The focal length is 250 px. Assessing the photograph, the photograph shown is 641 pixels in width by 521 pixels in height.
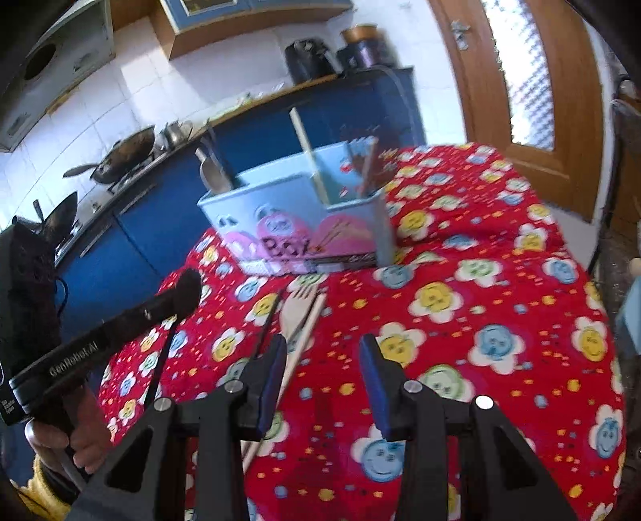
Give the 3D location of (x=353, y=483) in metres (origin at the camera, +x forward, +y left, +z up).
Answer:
(0.104, -0.019, -0.118)

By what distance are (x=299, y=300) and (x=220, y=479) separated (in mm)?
184

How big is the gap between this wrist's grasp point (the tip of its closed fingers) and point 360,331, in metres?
0.061

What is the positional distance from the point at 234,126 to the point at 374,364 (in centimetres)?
83.9

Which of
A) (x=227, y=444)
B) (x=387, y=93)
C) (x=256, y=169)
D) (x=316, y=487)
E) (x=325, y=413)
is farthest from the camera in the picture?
(x=387, y=93)

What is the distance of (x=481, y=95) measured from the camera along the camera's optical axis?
2.682 ft

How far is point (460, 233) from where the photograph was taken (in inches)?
9.02

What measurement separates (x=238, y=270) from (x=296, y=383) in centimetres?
22.1

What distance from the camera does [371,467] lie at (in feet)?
0.356

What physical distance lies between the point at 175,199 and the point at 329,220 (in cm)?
67.2

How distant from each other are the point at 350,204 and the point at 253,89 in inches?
53.21

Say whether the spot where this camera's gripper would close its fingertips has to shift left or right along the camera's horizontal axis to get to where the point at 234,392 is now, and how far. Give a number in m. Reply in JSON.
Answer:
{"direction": "left", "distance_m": 0.030}

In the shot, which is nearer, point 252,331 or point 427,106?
point 252,331

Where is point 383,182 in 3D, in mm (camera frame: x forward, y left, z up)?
(164, -45, 69)

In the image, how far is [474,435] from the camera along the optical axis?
53 millimetres

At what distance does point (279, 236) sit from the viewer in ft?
0.757

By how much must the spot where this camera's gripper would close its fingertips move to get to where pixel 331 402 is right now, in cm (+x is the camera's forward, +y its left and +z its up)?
(2.0, -0.5, -4.7)

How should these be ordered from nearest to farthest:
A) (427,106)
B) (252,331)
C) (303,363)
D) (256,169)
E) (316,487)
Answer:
(316,487), (303,363), (252,331), (256,169), (427,106)

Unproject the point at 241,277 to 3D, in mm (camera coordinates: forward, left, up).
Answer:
(296, 100, 1)

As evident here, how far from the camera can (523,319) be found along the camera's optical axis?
0.431 feet

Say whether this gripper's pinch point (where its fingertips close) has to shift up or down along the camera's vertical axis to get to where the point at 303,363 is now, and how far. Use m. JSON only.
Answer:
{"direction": "down", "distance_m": 0.029}

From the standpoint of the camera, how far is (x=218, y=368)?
206mm

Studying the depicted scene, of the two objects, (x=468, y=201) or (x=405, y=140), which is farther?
(x=405, y=140)

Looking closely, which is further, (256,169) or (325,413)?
(256,169)

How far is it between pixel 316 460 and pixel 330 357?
77 millimetres

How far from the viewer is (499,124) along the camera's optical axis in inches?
34.05

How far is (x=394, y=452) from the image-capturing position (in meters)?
0.111
